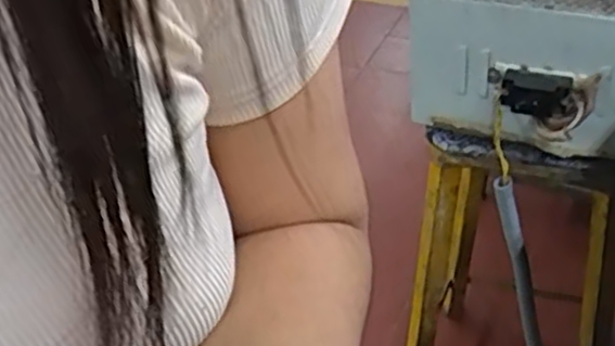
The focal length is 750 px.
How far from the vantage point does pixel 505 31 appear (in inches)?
30.20

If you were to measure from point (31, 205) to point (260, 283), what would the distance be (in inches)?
4.25

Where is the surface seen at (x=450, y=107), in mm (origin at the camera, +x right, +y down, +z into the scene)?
(163, -74, 836)

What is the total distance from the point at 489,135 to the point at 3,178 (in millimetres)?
669

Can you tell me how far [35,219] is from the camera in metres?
0.21

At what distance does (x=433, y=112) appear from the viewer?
0.85 meters

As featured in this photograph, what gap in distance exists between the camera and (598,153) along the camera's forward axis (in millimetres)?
787

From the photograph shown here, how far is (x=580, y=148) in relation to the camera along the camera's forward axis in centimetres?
79.6

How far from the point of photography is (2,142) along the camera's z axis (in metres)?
0.20

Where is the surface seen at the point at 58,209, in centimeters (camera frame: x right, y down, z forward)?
(-6.4, 1.0, 21.3)

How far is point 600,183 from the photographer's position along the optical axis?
79.8 centimetres

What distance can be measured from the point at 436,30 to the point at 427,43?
2.0 centimetres

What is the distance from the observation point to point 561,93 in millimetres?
749

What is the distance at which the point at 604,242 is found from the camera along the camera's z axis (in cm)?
84.0

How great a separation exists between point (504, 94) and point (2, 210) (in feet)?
2.13

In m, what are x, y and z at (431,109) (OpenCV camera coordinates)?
(0.143, -0.074, 0.852)
